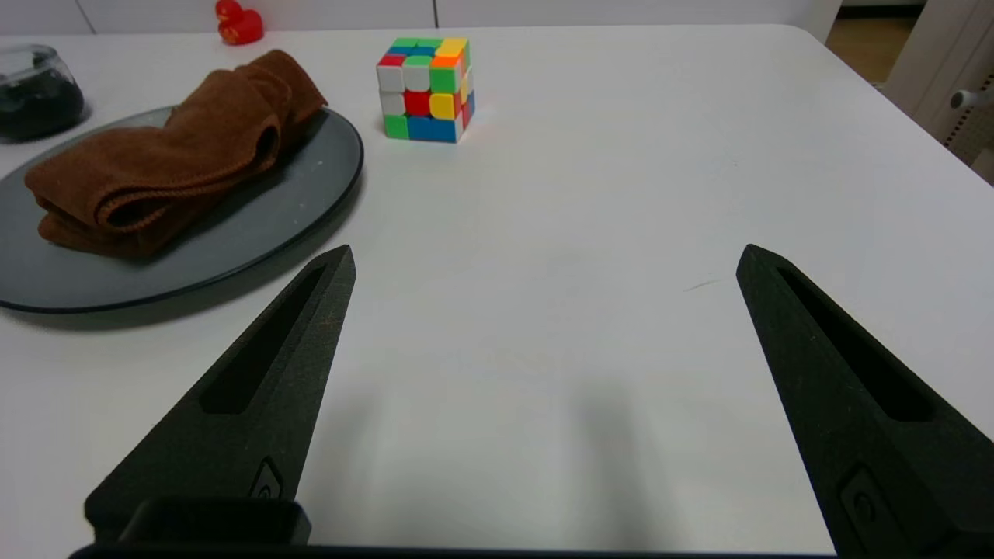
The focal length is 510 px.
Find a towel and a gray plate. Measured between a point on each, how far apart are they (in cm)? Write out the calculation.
Towel: at (140, 179), depth ≈ 26.6 cm
Gray plate: at (57, 280), depth ≈ 26.0 cm
Gap in the image plane ≈ 6.6 cm
Depth gap = 26.6 − 26.0 = 0.6 cm
Straight-line distance = √(gap in the image plane² + depth gap²) = √(6.6² + 0.6²) = 6.6 cm
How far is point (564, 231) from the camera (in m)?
0.30
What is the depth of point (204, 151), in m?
0.30
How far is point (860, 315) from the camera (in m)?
0.24
